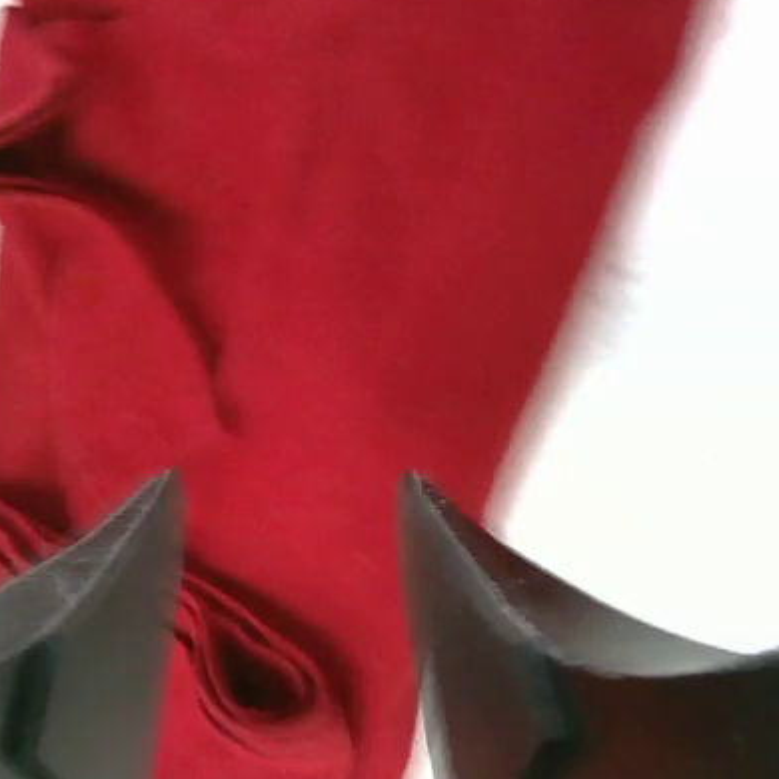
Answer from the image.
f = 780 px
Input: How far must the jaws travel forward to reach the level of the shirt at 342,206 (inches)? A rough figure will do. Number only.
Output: 4
